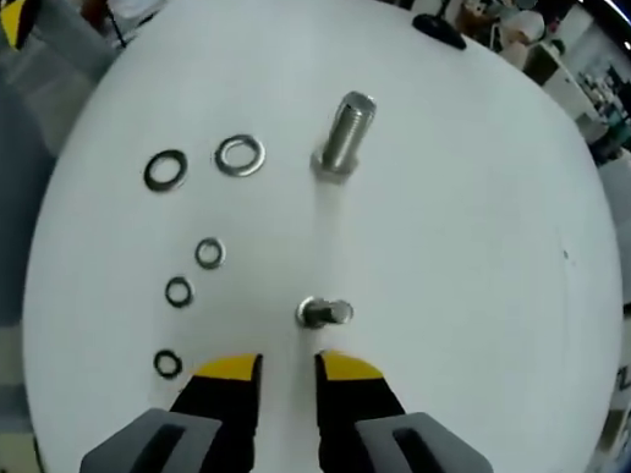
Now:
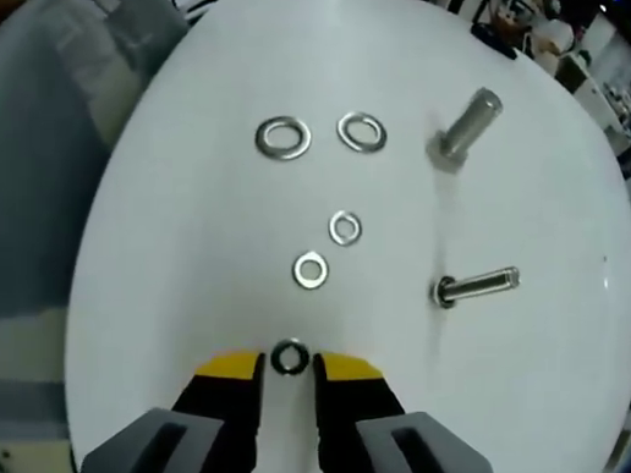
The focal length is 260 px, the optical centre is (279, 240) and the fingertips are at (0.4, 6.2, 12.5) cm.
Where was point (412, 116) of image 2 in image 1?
[302, 129]
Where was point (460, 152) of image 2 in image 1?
[342, 162]
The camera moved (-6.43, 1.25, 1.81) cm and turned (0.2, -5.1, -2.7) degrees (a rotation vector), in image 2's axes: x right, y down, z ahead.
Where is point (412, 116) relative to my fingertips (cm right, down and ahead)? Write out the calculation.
In image 1: (302, 129)
Lens distortion: too large to triangulate
Depth by eye ≈ 16.7 cm
Right of the camera ≈ 10.5 cm
Down from the camera ≈ -9.7 cm
Offset = (right, down, depth) - fingertips = (10.5, -9.7, 16.7) - (0.4, 6.2, 12.5) = (10.1, -15.9, 4.2) cm
Between the fingers? no
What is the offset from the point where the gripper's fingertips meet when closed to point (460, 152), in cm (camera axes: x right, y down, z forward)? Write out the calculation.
In image 1: (342, 162)
Lens distortion: too large to triangulate
Depth by eye ≈ 13.7 cm
Right of the camera ≈ 12.3 cm
Down from the camera ≈ -6.0 cm
Offset = (right, down, depth) - fingertips = (12.3, -6.0, 13.7) - (0.4, 6.2, 12.5) = (11.9, -12.2, 1.2) cm
Between the fingers? no
